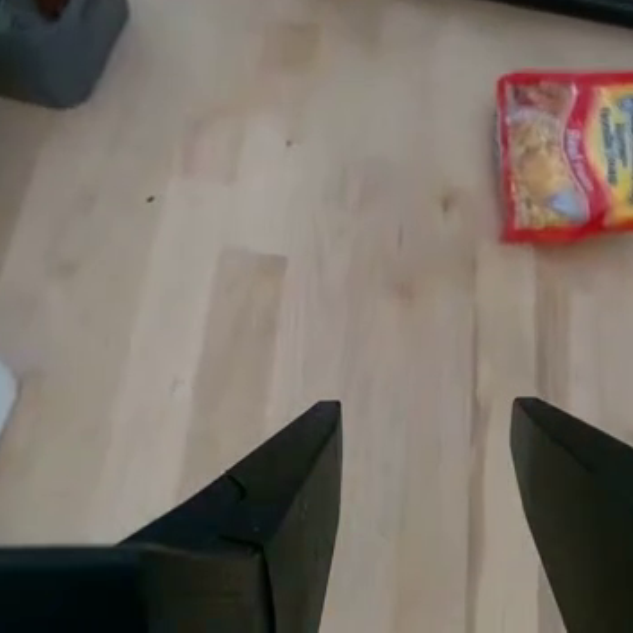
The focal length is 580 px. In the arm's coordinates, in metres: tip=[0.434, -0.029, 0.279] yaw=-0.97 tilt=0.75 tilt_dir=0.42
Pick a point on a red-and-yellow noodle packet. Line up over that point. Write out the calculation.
Red-and-yellow noodle packet: pixel (576, 194)
Spot straight below the gripper: (310, 513)
Error right in the picture ≈ 0.183 m
Error up in the picture ≈ 0.223 m
Picture right, in the arm's axes = (cos(yaw), sin(yaw)) = (cos(-0.97), sin(-0.97)) = (0.565, -0.825)
Picture up, in the arm's axes = (-sin(yaw), cos(yaw)) = (0.825, 0.565)
Move = error right * picture right + error up * picture up = 0.183 * (0.565, -0.825) + 0.223 * (0.825, 0.565) = (0.287, -0.025) m
Goal = tip + move = (0.434, -0.029) + (0.287, -0.025) = (0.721, -0.054) m
Length of the move = sqrt(0.287^2 + (-0.025)^2) = 0.288 m
Lined up before the move (within 0.02 m)? 0.288 >= 0.02, so no
